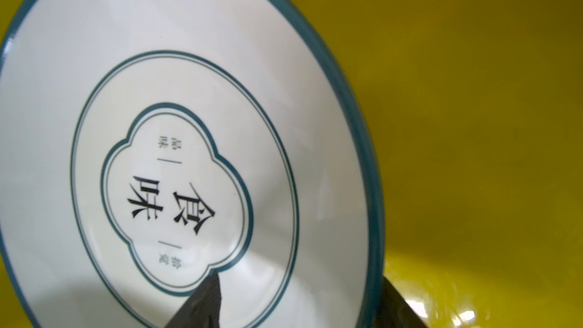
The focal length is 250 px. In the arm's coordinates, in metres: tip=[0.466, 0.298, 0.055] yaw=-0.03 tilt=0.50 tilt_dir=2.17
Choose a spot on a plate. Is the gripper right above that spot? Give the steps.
Plate: pixel (178, 149)
Spot straight below the gripper: (295, 276)
Offset right in the picture: about -0.055 m
Offset up in the picture: about 0.046 m
Picture right, in the arm's axes = (cos(yaw), sin(yaw)) = (cos(-0.03), sin(-0.03)) = (1.000, -0.030)
Picture up, in the arm's axes = (-sin(yaw), cos(yaw)) = (0.030, 1.000)
Move = offset right * picture right + offset up * picture up = -0.055 * (1.000, -0.030) + 0.046 * (0.030, 1.000) = (-0.054, 0.048) m
New position = tip + move = (0.466, 0.298) + (-0.054, 0.048) = (0.412, 0.346) m
Distance to move = sqrt((-0.054)^2 + 0.048^2) = 0.072 m
Lined up (within 0.02 m)? 0.072 >= 0.02, so no
